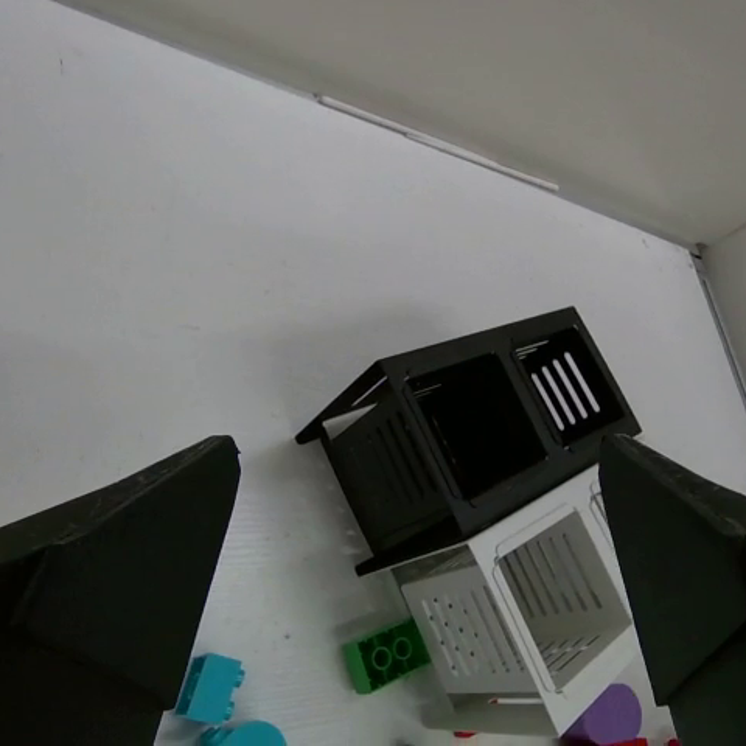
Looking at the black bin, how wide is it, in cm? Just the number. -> 10.7
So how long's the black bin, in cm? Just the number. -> 20.8
